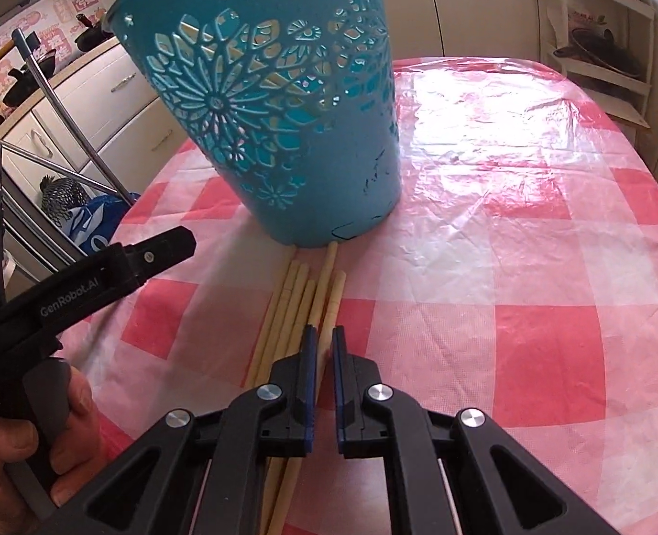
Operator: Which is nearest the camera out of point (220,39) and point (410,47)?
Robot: point (220,39)
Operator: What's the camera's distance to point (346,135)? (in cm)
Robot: 11.4 centimetres
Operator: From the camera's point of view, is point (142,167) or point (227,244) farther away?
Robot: point (142,167)
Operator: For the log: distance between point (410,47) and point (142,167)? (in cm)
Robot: 115.4 centimetres
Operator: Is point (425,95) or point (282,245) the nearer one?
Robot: point (282,245)
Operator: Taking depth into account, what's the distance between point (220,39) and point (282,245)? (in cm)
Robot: 12.4 centimetres
